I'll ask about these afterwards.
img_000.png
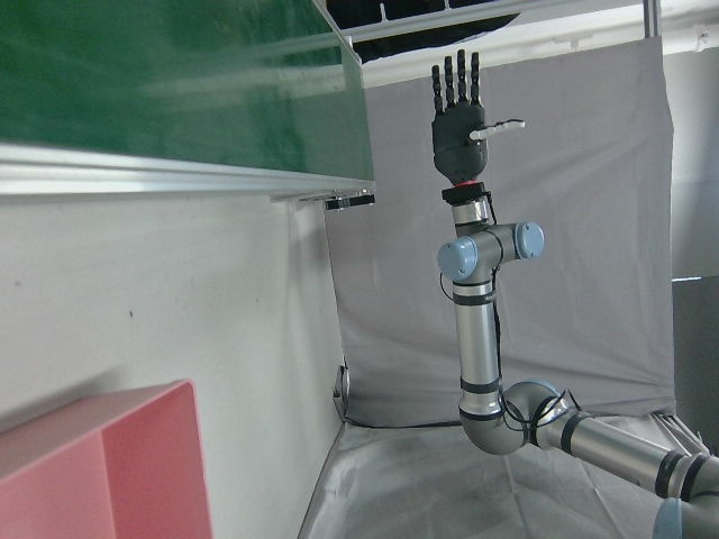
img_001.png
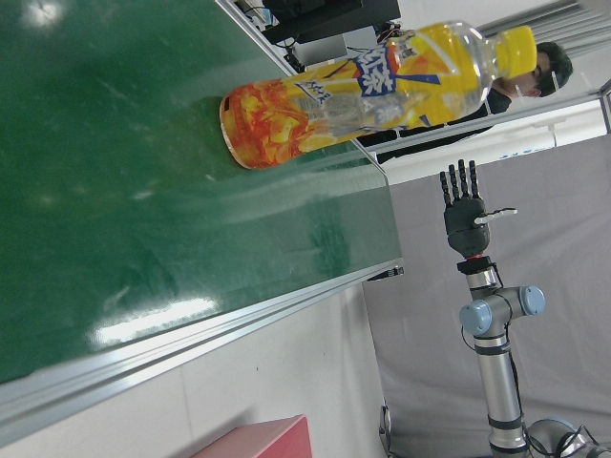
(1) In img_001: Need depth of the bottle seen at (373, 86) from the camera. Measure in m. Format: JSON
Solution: {"result_m": 0.31}
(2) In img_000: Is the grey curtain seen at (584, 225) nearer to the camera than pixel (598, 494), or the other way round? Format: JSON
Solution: {"result": "pixel (598, 494)"}
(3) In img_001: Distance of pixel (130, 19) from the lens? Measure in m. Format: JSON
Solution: {"result_m": 0.24}
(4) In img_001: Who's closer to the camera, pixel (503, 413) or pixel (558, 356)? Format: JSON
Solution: {"result": "pixel (503, 413)"}
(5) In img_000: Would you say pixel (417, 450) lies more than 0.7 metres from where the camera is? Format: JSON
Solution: {"result": true}
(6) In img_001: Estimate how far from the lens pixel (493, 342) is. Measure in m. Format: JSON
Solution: {"result_m": 1.06}
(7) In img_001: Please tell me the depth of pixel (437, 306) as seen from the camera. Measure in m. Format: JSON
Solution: {"result_m": 1.56}
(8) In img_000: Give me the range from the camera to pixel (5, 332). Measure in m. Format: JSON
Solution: {"result_m": 0.42}
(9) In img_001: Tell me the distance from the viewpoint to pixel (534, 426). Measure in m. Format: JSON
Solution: {"result_m": 1.16}
